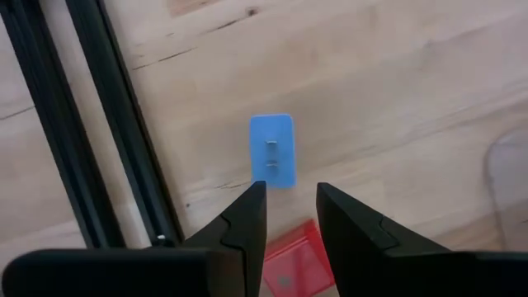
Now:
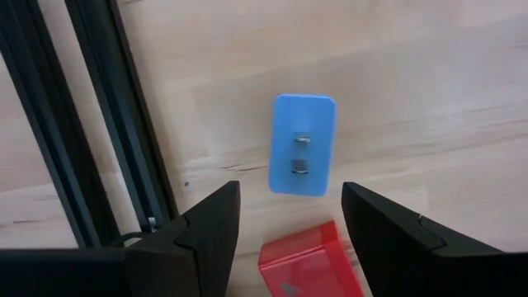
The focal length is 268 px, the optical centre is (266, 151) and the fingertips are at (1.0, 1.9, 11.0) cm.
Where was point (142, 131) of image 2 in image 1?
[151, 166]
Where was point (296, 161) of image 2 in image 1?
[269, 160]
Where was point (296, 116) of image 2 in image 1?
[265, 130]
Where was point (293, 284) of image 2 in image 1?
[288, 276]
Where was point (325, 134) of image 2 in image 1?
[287, 140]
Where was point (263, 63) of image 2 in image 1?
[240, 101]
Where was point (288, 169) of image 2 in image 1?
[264, 167]
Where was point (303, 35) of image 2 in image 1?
[268, 77]
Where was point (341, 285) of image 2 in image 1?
[326, 270]
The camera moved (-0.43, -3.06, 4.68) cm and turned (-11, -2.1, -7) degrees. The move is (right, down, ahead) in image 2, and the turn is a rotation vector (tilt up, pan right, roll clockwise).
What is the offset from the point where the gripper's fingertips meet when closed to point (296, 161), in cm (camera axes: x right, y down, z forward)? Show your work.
Match in image 1: (269, 160)
Lens distortion: small
With the camera's turn undone = (269, 160) rotated by (11, 2.1, 7) degrees = (281, 109)
Shift in y = 109 - 161 = -52 px
Pixels from centre = 109 - 151 = -42 px
Depth = (focal length · move down - pixels from centre · move ahead) / shift = (268 · (-3.06) - (-42) · 4.68) / (-52) = (-820.08 - (-196.56)) / (-52) = -623.52 / (-52) = 12.0 cm
Right of the camera = (x - centre x) · depth / focal length = (296 - 266) · 12.0 / 268 = 1.3 cm
Down from the camera = (y - centre y) · depth / focal length = (161 - 151) · 12.0 / 268 = 0.4 cm
Offset = (right, down, depth) - fingertips = (1.3, 0.4, 12.0) - (1.0, 1.9, 11.0) = (0.3, -1.5, 1.0) cm
Between the fingers? maybe
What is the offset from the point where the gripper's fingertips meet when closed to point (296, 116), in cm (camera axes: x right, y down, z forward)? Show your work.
Match in image 1: (265, 130)
Lens distortion: small
With the camera's turn undone = (265, 130) rotated by (11, 2.1, 7) degrees = (281, 78)
Shift in y = 78 - 116 = -38 px
Pixels from centre = 78 - 151 = -73 px
Depth = (focal length · move down - pixels from centre · move ahead) / shift = (268 · (-3.06) - (-73) · 4.68) / (-38) = (-820.08 - (-341.64)) / (-38) = -478.44 / (-38) = 12.6 cm
Right of the camera = (x - centre x) · depth / focal length = (296 - 266) · 12.6 / 268 = 1.4 cm
Down from the camera = (y - centre y) · depth / focal length = (116 - 151) · 12.6 / 268 = -1.6 cm
Offset = (right, down, depth) - fingertips = (1.4, -1.6, 12.6) - (1.0, 1.9, 11.0) = (0.4, -3.5, 1.6) cm
Between the fingers? no
